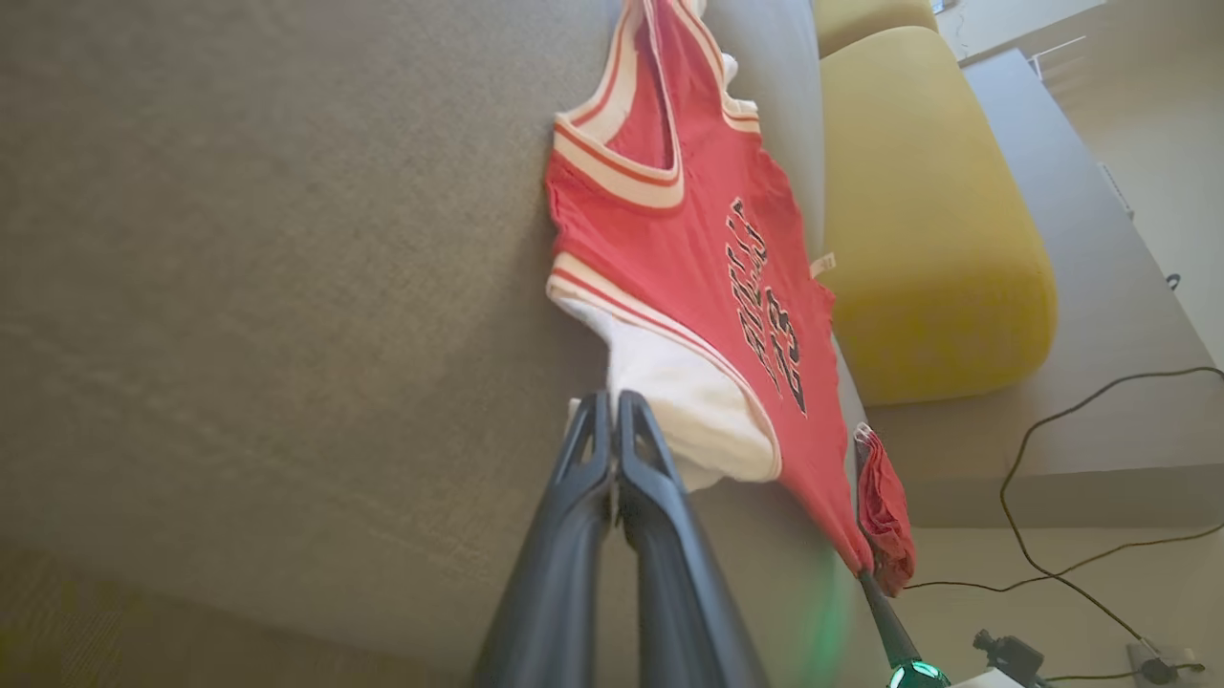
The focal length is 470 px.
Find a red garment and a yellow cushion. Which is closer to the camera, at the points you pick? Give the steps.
Red garment: pixel (882, 493), depth ≈ 54.1 cm
Yellow cushion: pixel (941, 278), depth ≈ 77.4 cm
Comparison: 54.1 < 77.4
Closer to the camera: red garment
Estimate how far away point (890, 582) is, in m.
0.548
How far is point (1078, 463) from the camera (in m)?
0.755
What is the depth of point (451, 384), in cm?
17.3
